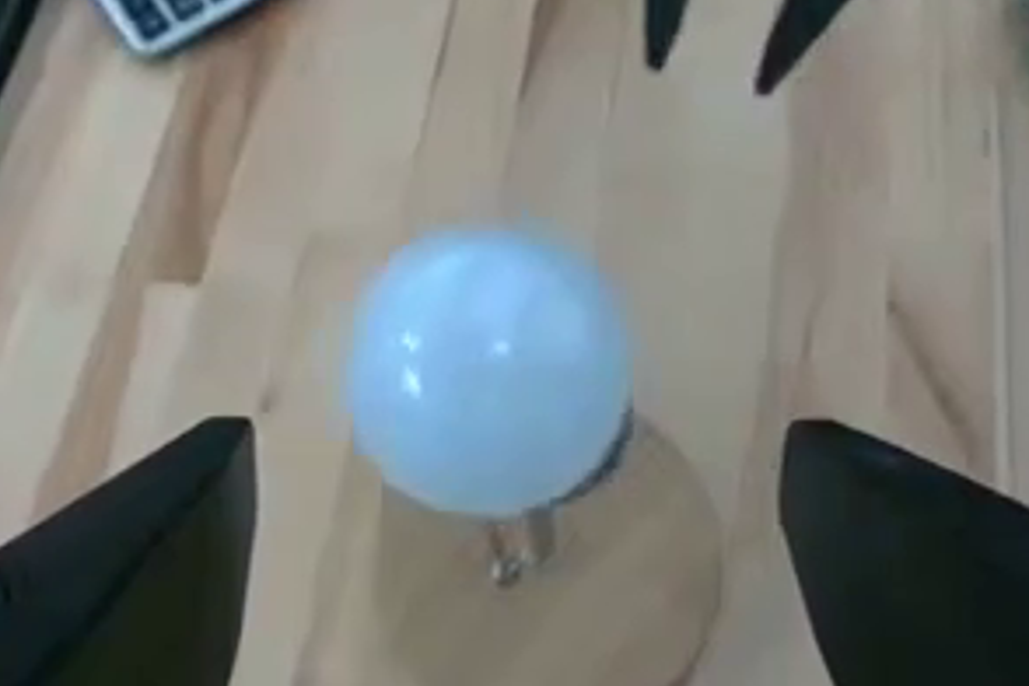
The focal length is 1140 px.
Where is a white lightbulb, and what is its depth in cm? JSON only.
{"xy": [491, 330], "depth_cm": 21.8}
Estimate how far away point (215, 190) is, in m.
0.594
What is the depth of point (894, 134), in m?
0.557
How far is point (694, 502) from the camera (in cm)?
45.4
